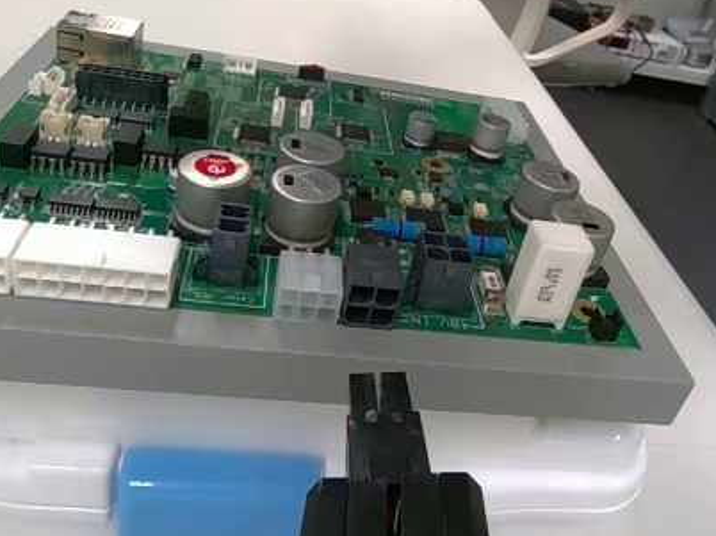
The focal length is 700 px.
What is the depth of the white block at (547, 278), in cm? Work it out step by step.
Actual size ≈ 2.5 cm
Edges: (533, 321), (566, 225)
Size in pixels = √((566 − 533)² + (321 − 225)²) = 102 px
Distance from the camera = focal length × actual size / size in pixels = 700 × 2.5 / 102 = 17.2 cm
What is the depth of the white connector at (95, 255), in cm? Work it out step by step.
Actual size ≈ 1.6 cm
Edges: (91, 302), (98, 229)
Size in pixels = √((98 − 91)² + (302 − 229)²) = 73 px
Distance from the camera = focal length × actual size / size in pixels = 700 × 1.6 / 73 = 15.3 cm
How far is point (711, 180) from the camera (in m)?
2.904
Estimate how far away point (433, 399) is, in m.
0.159
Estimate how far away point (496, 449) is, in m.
0.192
